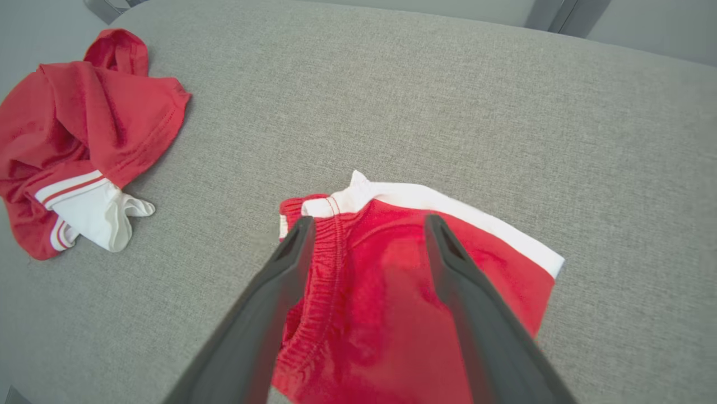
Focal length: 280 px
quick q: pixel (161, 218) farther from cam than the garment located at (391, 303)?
Yes.
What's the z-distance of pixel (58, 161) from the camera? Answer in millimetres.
Roughly 236 millimeters from the viewpoint.
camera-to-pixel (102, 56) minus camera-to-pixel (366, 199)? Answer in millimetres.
111 millimeters farther.
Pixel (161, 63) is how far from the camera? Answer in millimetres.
Around 300 millimeters.
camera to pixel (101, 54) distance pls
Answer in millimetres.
About 281 millimeters from the camera.
